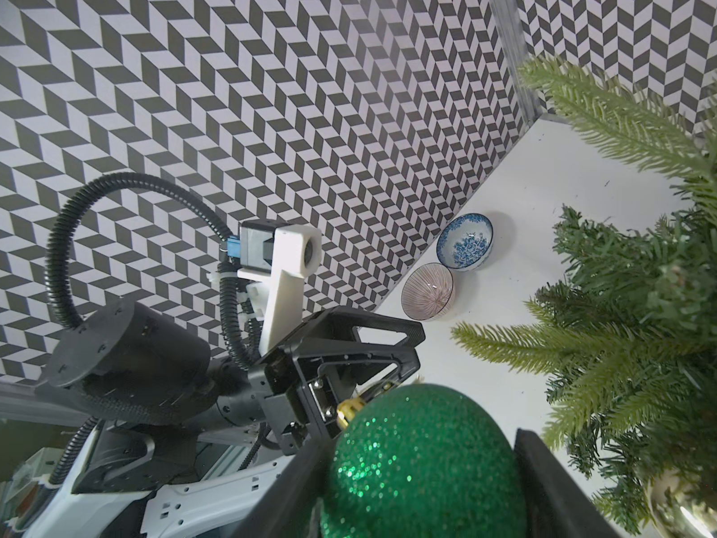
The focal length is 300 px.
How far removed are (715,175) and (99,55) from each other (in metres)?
0.60

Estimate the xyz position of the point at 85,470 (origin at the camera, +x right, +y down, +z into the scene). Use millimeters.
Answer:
(-204, 142, 249)

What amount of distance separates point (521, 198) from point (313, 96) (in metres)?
0.44

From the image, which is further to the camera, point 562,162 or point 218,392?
point 562,162

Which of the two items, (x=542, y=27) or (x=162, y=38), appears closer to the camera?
(x=162, y=38)

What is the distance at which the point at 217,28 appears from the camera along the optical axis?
0.45 metres

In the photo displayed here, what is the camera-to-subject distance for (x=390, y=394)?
0.08m

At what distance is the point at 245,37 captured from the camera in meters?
0.46

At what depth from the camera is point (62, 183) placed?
0.46m

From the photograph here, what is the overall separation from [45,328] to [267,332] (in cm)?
51.4

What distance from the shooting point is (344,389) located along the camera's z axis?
0.21 m

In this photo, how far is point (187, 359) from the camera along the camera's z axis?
0.770ft

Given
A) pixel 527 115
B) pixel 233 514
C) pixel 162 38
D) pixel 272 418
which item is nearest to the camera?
pixel 272 418

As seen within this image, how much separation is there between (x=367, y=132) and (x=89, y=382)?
1.758 feet

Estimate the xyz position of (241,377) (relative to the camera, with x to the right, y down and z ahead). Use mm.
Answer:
(-81, 72, 222)

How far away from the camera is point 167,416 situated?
22.9 cm

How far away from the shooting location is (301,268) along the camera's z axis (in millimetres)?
216

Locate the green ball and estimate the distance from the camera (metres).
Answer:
[422,466], 0.066 metres
